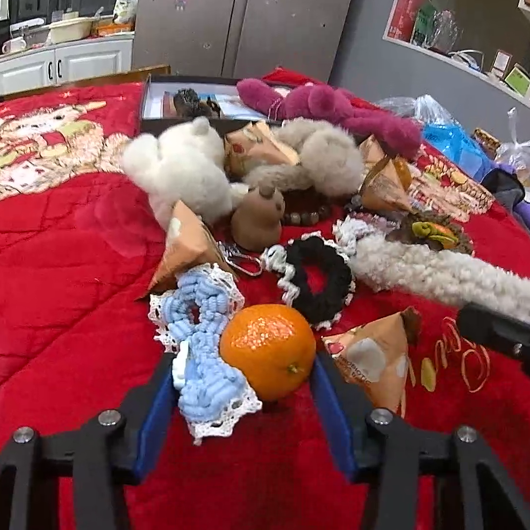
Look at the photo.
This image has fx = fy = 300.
Picture this frame reflected across its vertical center line. On which side of the clip, left or right, does the orange mandarin at x=268, y=351 land?
[A] left [B] right
B
With a horizontal ruler's zero at the left edge of the photo, which has the larger reading, the clip or the orange mandarin at x=268, y=351?
[A] the clip [B] the orange mandarin
A
